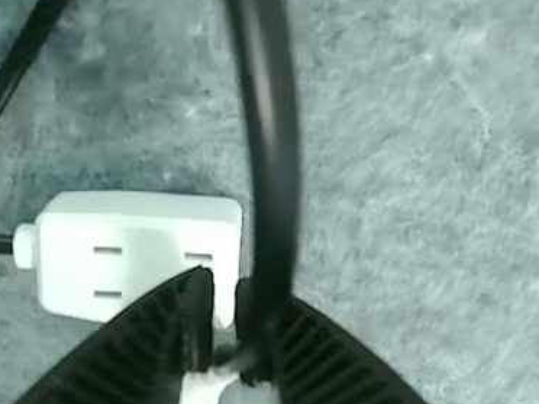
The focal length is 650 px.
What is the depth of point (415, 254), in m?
0.17
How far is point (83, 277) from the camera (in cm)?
15.5
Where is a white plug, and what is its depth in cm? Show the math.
Location: (102, 248)
Opposite edges: (13, 253), (240, 261)
Apparent size = √((240 - 13)² + (261 - 253)²) = 227 px
Real size ≈ 5.7 cm
Distance = focal length × real size / apparent size = 650 × 5.7 / 227 = 16.3 cm
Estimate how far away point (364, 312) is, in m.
0.18
